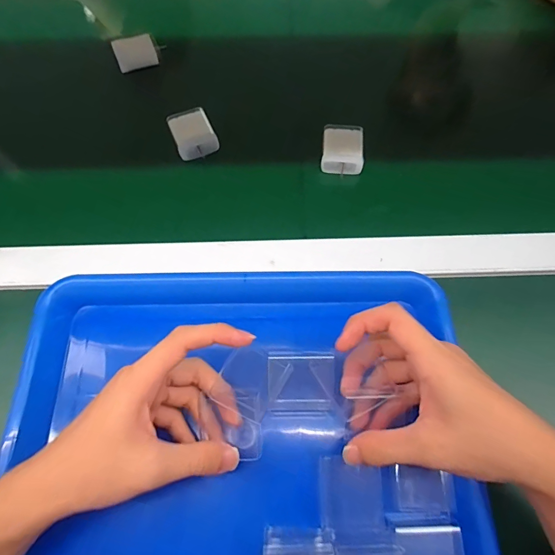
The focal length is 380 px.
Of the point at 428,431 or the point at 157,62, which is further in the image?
the point at 157,62

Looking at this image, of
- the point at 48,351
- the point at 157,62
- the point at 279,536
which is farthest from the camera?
the point at 157,62

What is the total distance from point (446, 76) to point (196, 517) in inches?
42.60

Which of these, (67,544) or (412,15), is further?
(412,15)

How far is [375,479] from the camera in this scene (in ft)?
0.892

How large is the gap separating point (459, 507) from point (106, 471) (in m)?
0.232

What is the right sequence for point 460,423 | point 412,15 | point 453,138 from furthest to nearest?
1. point 453,138
2. point 412,15
3. point 460,423

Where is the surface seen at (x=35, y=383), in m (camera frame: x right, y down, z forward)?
(-0.185, 0.081, 0.294)

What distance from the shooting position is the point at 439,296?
31.2cm

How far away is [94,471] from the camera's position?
217 mm

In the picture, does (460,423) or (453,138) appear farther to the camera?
(453,138)

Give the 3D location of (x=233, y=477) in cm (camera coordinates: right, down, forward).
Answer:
(-3.3, 15.2, 29.3)

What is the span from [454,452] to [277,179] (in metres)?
0.286

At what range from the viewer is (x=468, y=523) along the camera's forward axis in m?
0.257

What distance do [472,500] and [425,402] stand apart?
0.296 ft

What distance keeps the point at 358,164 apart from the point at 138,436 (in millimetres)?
315

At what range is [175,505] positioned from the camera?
28.4cm

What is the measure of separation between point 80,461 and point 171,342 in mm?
82

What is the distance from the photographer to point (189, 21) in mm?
839

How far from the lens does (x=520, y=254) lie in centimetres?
36.1

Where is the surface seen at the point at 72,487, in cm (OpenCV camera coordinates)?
(-11.4, 11.7, 21.4)

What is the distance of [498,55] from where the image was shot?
3.063 feet

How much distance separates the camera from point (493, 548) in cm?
24.7
